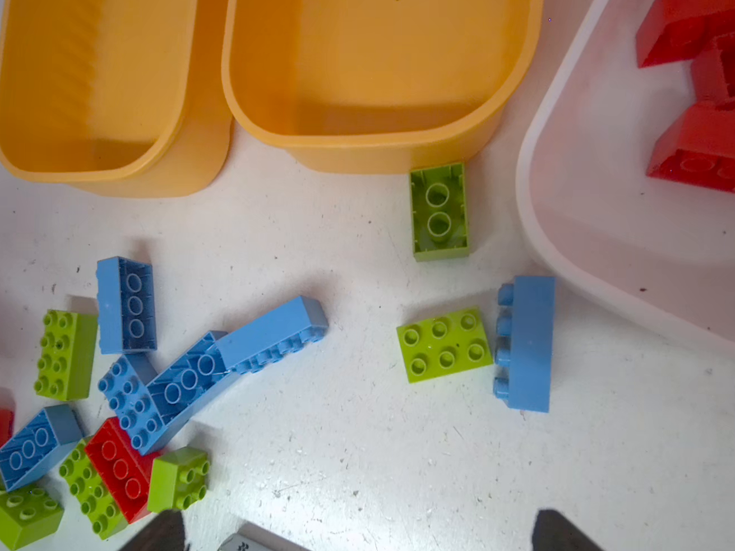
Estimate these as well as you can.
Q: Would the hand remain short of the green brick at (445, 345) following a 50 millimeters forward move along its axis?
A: Yes
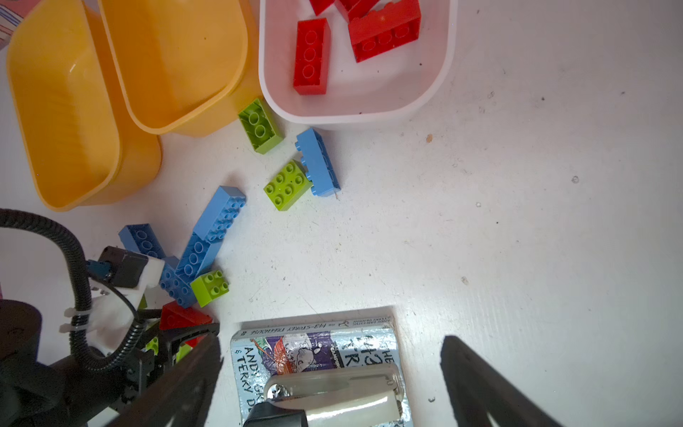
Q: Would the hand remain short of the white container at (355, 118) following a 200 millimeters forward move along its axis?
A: No
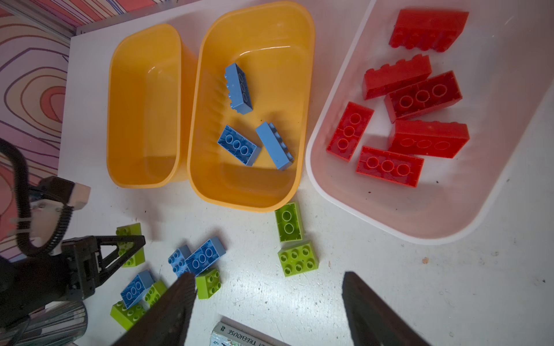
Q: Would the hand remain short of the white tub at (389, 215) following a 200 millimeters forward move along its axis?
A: No
